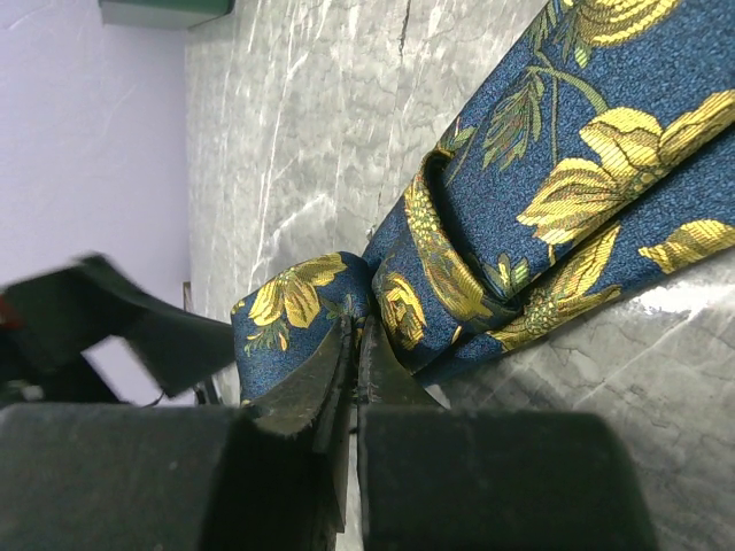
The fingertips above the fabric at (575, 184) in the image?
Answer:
No.
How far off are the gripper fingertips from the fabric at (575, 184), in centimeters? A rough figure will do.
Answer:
9 cm from the fingertips.
